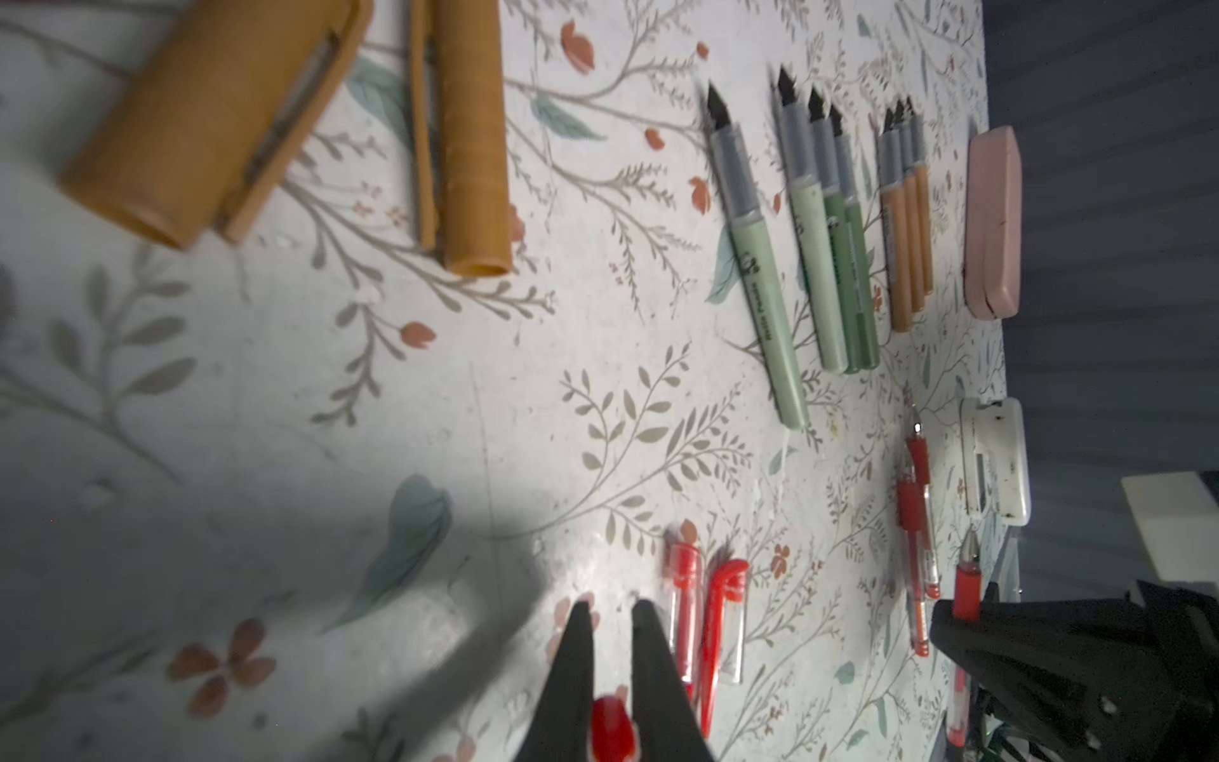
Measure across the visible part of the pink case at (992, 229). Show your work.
Physical size ≈ 16.9 cm
Endpoints: (991, 319), (995, 128)
Apparent size = √((995 - 991)² + (319 - 128)²) = 191 px
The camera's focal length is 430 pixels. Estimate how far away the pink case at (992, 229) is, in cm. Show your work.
Distance from the camera = focal length × physical size / apparent size = 430 × 16.9 / 191 = 38.0 cm
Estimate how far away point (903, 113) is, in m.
0.266
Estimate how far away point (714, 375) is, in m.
0.147
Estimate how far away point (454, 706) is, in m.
0.088
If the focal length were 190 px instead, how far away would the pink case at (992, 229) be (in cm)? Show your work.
Distance from the camera = focal length × physical size / apparent size = 190 × 16.9 / 191 = 16.8 cm
